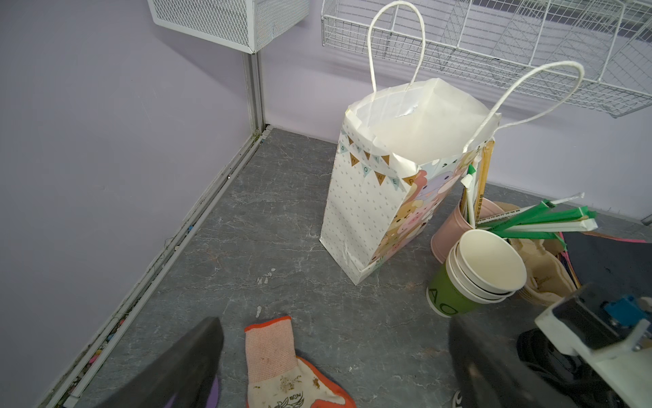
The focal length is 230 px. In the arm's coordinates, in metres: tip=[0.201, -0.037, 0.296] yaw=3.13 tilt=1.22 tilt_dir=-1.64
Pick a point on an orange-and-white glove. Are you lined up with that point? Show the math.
Orange-and-white glove: pixel (286, 383)
Spot straight below the gripper: (295, 396)
Gap right in the image ≈ -0.013 m
Gap up in the image ≈ 0.013 m
Image right, in the arm's axes = (cos(yaw), sin(yaw)) = (cos(3.13), sin(3.13)) = (-1.000, 0.012)
Image up, in the arm's axes = (-sin(yaw), cos(yaw)) = (-0.012, -1.000)
Move = gap right · image right + gap up · image up = -0.013 · (-1.000, 0.012) + 0.013 · (-0.012, -1.000) = (0.013, -0.013) m
Target = tip + move = (0.201, -0.037) + (0.013, -0.013) = (0.214, -0.050) m
Distance to move = √(0.013² + (-0.013)²) = 0.018 m
Lined up (within 0.02 m)? 0.018 < 0.02, so yes
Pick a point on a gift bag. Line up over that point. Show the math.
Gift bag: pixel (415, 132)
Spot straight below the gripper: (295, 396)
Gap right in the image ≈ 0.181 m
Gap up in the image ≈ 0.356 m
Image right, in the arm's axes = (cos(yaw), sin(yaw)) = (cos(3.13), sin(3.13)) = (-1.000, 0.012)
Image up, in the arm's axes = (-sin(yaw), cos(yaw)) = (-0.012, -1.000)
Move = gap right · image right + gap up · image up = 0.181 · (-1.000, 0.012) + 0.356 · (-0.012, -1.000) = (-0.185, -0.354) m
Target = tip + move = (0.201, -0.037) + (-0.185, -0.354) = (0.016, -0.391) m
Distance to move = √((-0.185)² + (-0.354)²) = 0.399 m
Lined up already (within 0.02 m)? 0.399 ≥ 0.02, so no
